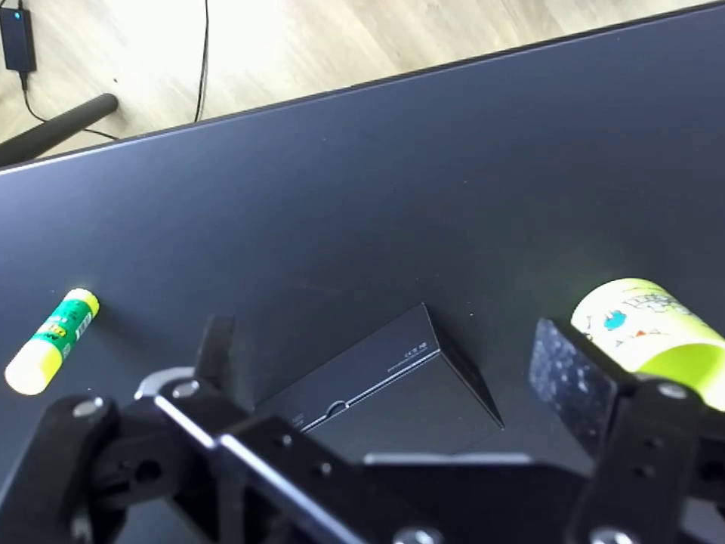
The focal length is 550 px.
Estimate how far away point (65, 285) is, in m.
0.505
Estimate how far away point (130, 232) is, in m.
0.478
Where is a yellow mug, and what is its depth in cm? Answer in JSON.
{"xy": [635, 322], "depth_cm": 42.7}
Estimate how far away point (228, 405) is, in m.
0.111
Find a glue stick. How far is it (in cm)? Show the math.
Location: (31, 369)
Opposite edges: (37, 330), (69, 353)
Apparent span = √((69 − 37)² + (353 − 330)²) = 39 px
Physical span ≈ 3.0 cm
Distance from the camera = focal length × physical span / apparent span = 550 × 3.0 / 39 = 42.3 cm
